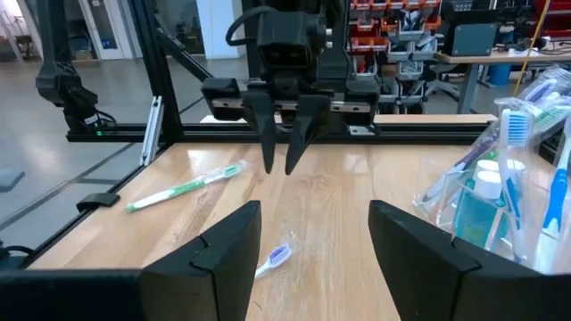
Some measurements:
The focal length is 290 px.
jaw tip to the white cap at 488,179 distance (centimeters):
26.4
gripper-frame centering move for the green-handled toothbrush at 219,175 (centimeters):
left: 13.0 / down: 14.5
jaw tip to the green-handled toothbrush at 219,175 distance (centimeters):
41.8
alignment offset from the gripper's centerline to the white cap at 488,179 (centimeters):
right: 19.4 / down: 6.3
